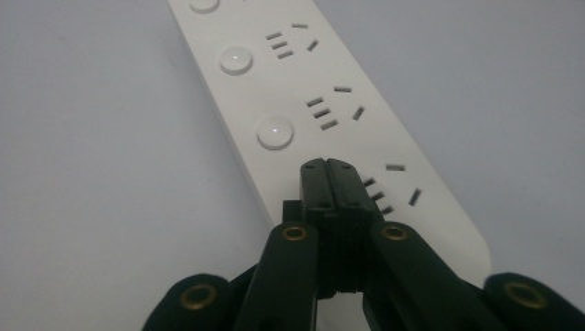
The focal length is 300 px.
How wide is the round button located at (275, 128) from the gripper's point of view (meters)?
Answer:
0.015 meters.
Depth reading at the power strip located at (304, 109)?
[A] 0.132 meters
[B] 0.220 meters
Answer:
A
